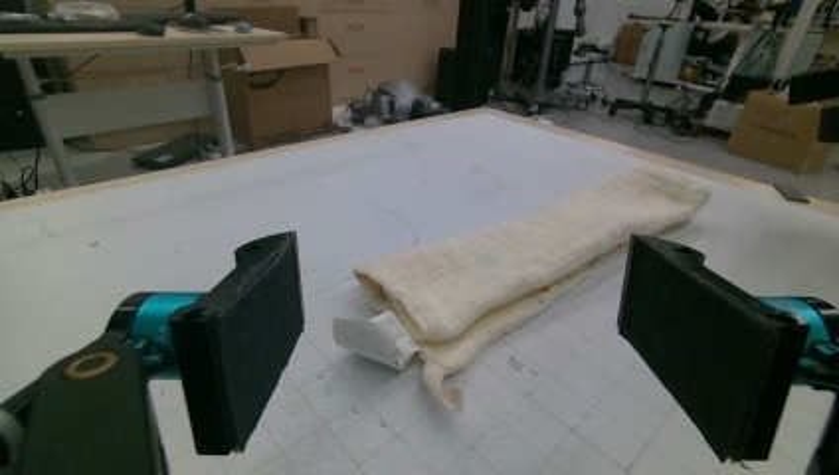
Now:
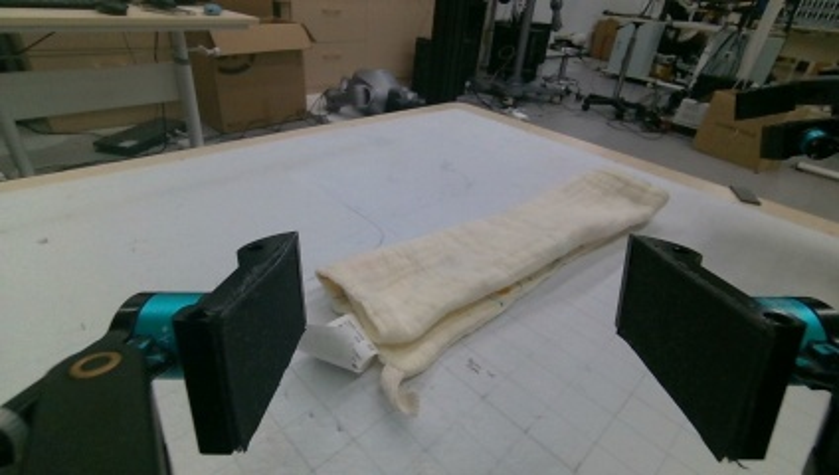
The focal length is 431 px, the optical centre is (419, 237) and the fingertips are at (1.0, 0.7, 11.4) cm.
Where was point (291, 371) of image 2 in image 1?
[332, 367]
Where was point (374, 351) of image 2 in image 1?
[416, 347]
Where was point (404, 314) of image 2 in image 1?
[443, 311]
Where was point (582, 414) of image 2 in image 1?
[632, 413]
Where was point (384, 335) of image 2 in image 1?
[425, 332]
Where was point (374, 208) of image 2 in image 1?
[408, 210]
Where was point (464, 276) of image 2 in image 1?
[502, 274]
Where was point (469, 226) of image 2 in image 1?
[505, 225]
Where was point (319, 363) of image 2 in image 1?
[360, 359]
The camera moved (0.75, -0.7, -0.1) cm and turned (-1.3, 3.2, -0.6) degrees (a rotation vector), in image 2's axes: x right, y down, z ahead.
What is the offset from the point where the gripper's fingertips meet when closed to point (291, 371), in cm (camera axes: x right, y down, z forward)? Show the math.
In image 1: (332, 367)
Lens distortion: small
With the camera's turn undone = (332, 367) rotated by (1.3, -3.2, 0.6) degrees = (306, 357)
Parallax in x = 306 − 291 = 15 px
Pixels from centre = 306 − 419 = -113 px
Depth = (focal length × move right − pixels from centre × move ahead) / parallax = (431 × 0.75 − (-113) × (-0.1)) / 15 = (323.25 − 11.3) / 15 = 311.95 / 15 = 20.8 cm
Right of the camera = (x − centre x) × depth / focal length = (291 − 419) × 20.8 / 431 = -6.2 cm
Down from the camera = (y − centre y) × depth / focal length = (371 − 237) × 20.8 / 431 = 6.5 cm
Offset = (right, down, depth) − fingertips = (-6.2, 6.5, 20.8) − (1.0, 0.7, 11.4) = (-7.2, 5.8, 9.4) cm
If I closed now, would that point be between the fingertips? no
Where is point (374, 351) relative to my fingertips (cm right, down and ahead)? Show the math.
In image 1: (416, 347)
Lens distortion: small, but the shift is too small to rely on once the turn is undone
Depth ≈ 20.5 cm
Right of the camera = (x − centre x) × depth / focal length = (374 − 419) × 20.5 / 431 = -2.1 cm
Down from the camera = (y − centre y) × depth / focal length = (351 − 237) × 20.5 / 431 = 5.4 cm
Offset = (right, down, depth) − fingertips = (-2.1, 5.4, 20.5) − (1.0, 0.7, 11.4) = (-3.1, 4.7, 9.1) cm
If I closed now, would that point be between the fingertips? no
